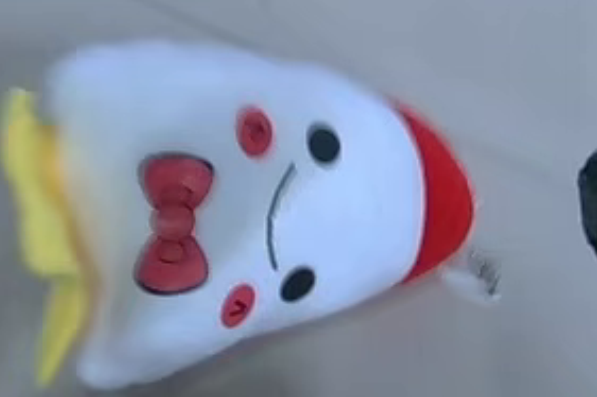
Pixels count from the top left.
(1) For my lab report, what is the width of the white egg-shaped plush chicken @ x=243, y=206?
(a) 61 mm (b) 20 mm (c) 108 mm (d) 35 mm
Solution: (a) 61 mm
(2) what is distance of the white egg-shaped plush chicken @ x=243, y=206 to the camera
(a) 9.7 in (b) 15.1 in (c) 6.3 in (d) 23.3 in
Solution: (c) 6.3 in
